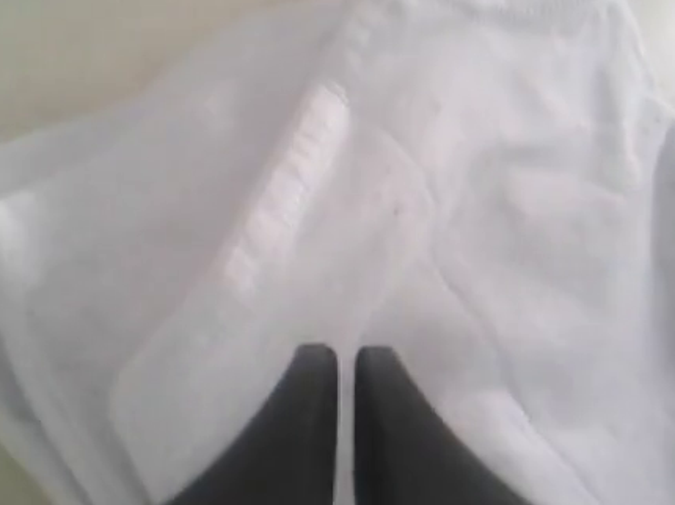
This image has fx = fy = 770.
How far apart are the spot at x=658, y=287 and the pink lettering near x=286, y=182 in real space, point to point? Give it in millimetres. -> 135 millimeters
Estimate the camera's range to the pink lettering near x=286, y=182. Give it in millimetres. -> 210 millimeters
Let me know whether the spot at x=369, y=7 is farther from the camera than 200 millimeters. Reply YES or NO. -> YES
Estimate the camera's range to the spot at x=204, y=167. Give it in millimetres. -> 205 millimeters
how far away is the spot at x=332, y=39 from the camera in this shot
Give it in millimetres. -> 231 millimeters
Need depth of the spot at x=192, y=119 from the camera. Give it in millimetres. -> 207 millimeters
